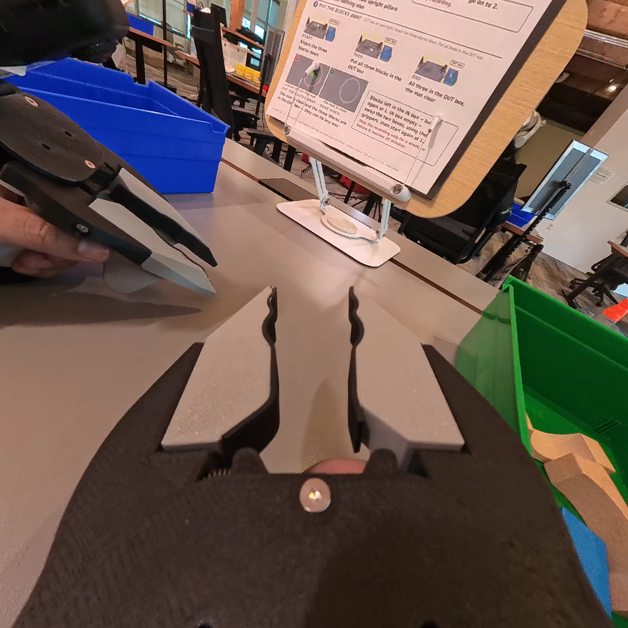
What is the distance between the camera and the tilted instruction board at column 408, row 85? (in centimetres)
32.4 cm, roughly.
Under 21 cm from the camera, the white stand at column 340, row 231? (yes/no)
No
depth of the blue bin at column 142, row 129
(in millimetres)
Its depth is about 310 mm.
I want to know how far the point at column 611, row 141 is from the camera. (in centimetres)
Estimated at 432.2 cm.
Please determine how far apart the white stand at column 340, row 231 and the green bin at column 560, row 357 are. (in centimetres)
It's about 36.1 cm.
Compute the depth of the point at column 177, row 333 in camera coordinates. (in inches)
The camera is 8.6 in from the point at column 177, row 333.
